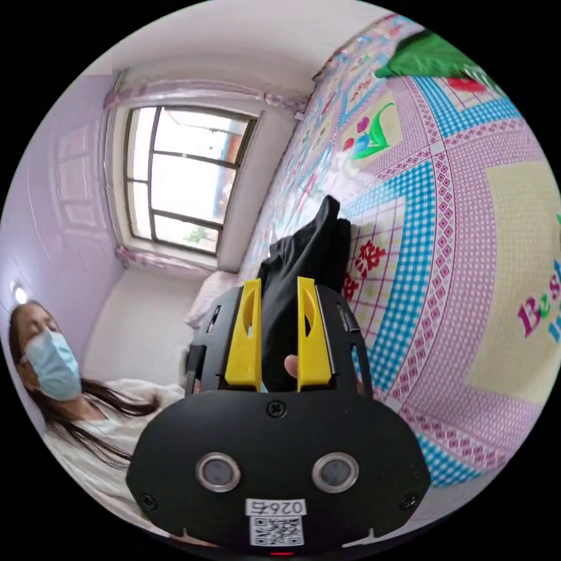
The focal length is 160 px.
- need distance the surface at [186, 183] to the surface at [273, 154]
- 1.40 meters.
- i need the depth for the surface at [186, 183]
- 1.99 meters.
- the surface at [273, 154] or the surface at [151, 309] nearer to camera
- The surface at [273, 154].
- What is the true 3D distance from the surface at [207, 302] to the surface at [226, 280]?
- 0.54 meters.
